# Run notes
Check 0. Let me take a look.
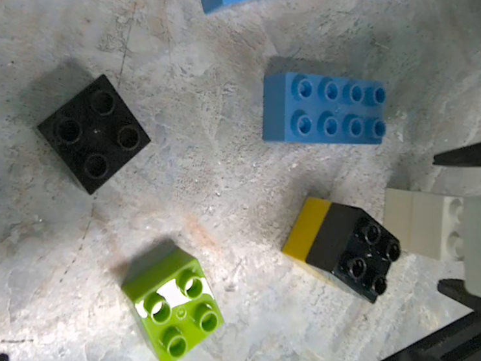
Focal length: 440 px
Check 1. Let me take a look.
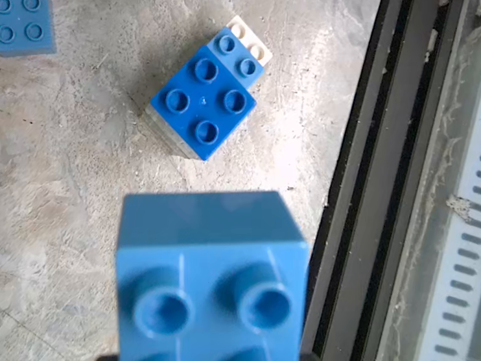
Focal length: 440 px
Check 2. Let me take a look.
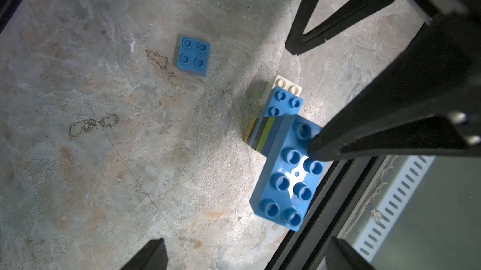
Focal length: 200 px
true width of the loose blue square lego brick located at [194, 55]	3.3cm.
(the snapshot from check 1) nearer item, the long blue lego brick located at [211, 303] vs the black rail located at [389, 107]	The long blue lego brick.
